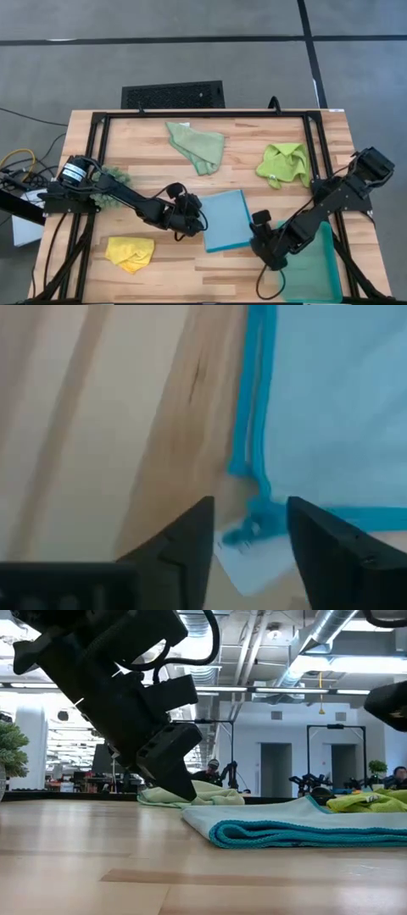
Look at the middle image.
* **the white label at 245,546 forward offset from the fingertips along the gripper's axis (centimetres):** 1.4
